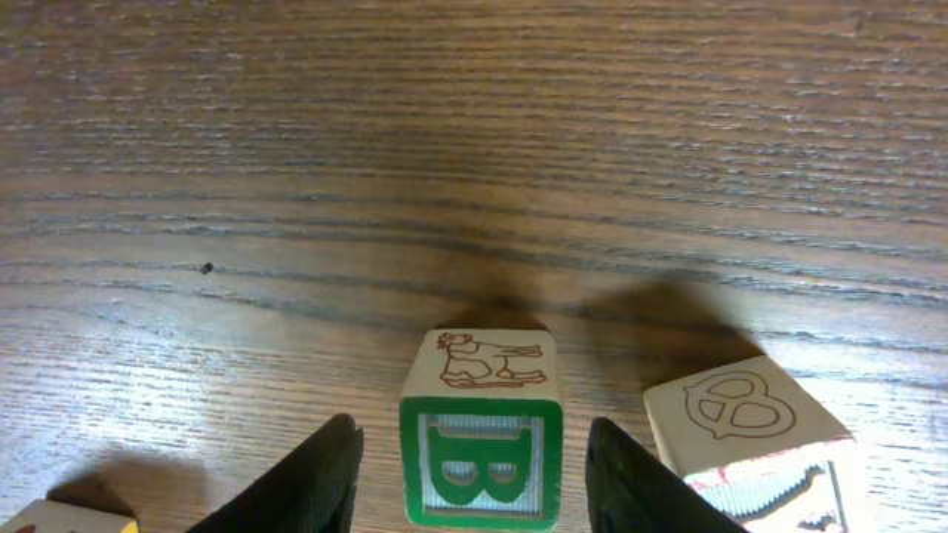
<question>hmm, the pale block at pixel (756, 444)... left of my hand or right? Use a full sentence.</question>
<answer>In this image, the pale block at pixel (756, 444) sits on the gripper's right.</answer>
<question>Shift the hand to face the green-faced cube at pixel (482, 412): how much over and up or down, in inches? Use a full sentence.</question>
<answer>The gripper is lined up with the green-faced cube at pixel (482, 412) once it moves 0.1 inches to the right and 0.4 inches up.</answer>
